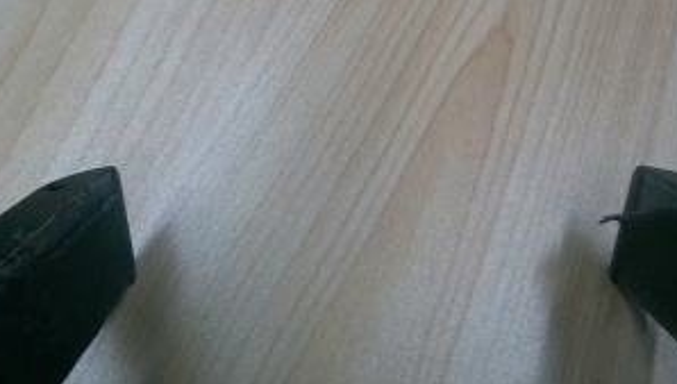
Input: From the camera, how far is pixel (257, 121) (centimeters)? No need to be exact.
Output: about 11 centimeters
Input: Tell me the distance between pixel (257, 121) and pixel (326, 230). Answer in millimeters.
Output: about 29 millimeters
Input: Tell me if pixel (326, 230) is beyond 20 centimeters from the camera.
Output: no
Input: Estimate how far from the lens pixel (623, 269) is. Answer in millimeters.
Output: about 88 millimeters
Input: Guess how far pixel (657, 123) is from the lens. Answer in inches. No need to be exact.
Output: about 4 inches
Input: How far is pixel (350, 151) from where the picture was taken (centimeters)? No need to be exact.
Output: about 10 centimeters
